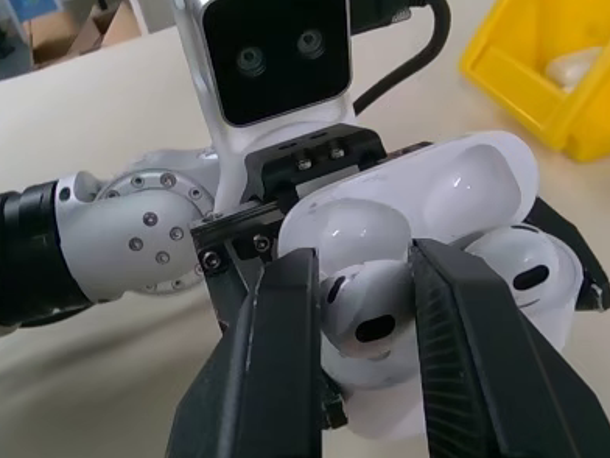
Q: the depth at the spot at pixel [299, 189] in cm?
A: 17.7 centimetres
Q: the depth at the glossy white case seen at [442, 225] in cm?
A: 11.1 centimetres
Q: the depth at the tiny white earbud seen at [366, 307] in cm?
A: 9.8 centimetres
Q: the depth at the spot at pixel [336, 374] in cm?
A: 11.0 centimetres
Q: the depth at the spot at pixel [302, 109] in cm?
A: 18.8 centimetres
